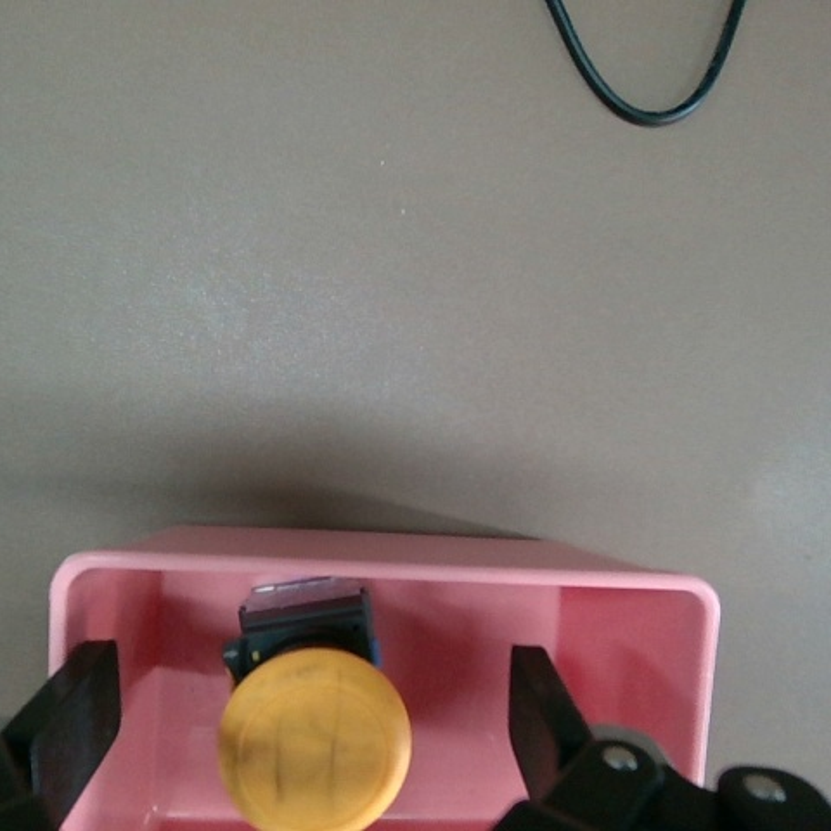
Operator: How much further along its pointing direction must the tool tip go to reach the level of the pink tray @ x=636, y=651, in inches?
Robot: 0.5 in
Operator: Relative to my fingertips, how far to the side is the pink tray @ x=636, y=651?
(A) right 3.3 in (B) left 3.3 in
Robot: (A)
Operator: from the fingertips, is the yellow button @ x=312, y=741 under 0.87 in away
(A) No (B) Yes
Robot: (A)
